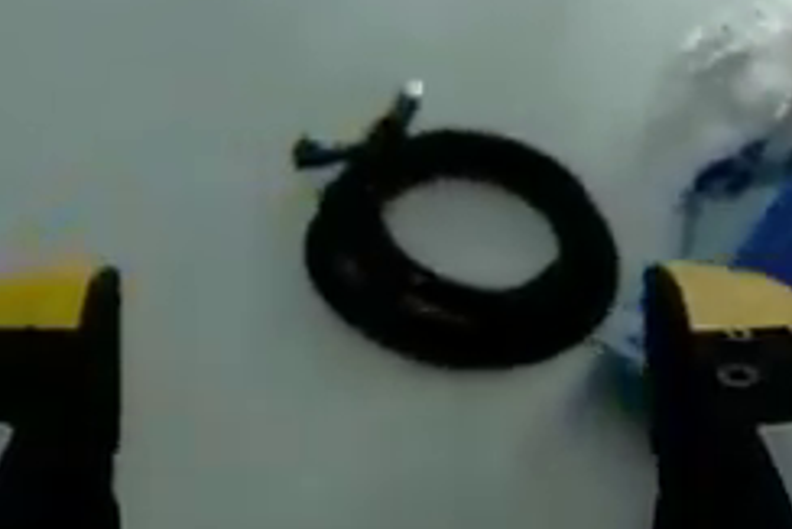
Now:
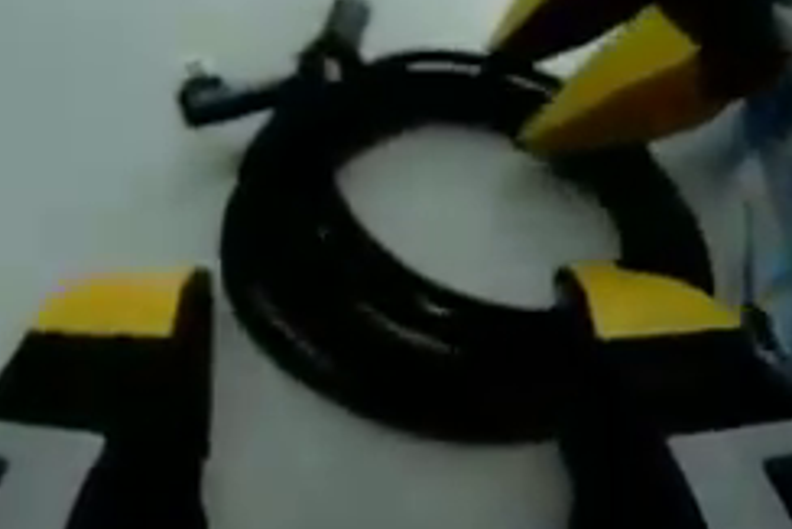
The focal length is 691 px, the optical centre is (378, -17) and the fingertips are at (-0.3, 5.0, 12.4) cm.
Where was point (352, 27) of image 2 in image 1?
[404, 112]
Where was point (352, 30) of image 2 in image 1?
[403, 114]
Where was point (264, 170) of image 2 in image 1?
[333, 203]
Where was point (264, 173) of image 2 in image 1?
[333, 205]
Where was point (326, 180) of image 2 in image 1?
[375, 213]
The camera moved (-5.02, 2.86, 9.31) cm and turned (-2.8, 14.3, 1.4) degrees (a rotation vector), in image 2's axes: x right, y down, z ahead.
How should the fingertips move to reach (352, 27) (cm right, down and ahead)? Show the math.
Same point in image 1: (404, 112)
Lens distortion: small
Corrected for the turn = (404, 112) rotated by (2.8, -14.3, -1.4) degrees = (233, 81)
Disparity in x = 233 - 352 = -119 px
Pixels from centre = 233 - 378 = -145 px
Depth = (focal length · move right - pixels from centre · move ahead) / disparity = (691 · (-5.02) - (-145) · 9.31) / (-119) = (-3468.82 - (-1349.95)) / (-119) = -2118.87 / (-119) = 17.8 cm
Right of the camera = (x - centre x) · depth / focal length = (352 - 378) · 17.8 / 691 = -0.7 cm
Down from the camera = (y - centre y) · depth / focal length = (27 - (-17)) · 17.8 / 691 = 1.1 cm
Offset = (right, down, depth) - fingertips = (-0.7, 1.1, 17.8) - (-0.3, 5.0, 12.4) = (-0.4, -3.9, 5.4) cm
Between the fingers? no
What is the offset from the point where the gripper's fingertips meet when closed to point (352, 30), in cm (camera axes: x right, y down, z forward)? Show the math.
Same point in image 1: (403, 114)
Lens distortion: small
Corrected for the turn = (403, 114) rotated by (2.8, -14.3, -1.4) degrees = (232, 83)
Disparity in x = 232 - 352 = -120 px
Pixels from centre = 232 - 378 = -146 px
Depth = (focal length · move right - pixels from centre · move ahead) / disparity = (691 · (-5.02) - (-146) · 9.31) / (-120) = (-3468.82 - (-1359.26)) / (-120) = -2109.56 / (-120) = 17.6 cm
Right of the camera = (x - centre x) · depth / focal length = (352 - 378) · 17.6 / 691 = -0.7 cm
Down from the camera = (y - centre y) · depth / focal length = (30 - (-17)) · 17.6 / 691 = 1.2 cm
Offset = (right, down, depth) - fingertips = (-0.7, 1.2, 17.6) - (-0.3, 5.0, 12.4) = (-0.4, -3.8, 5.2) cm
Between the fingers? no
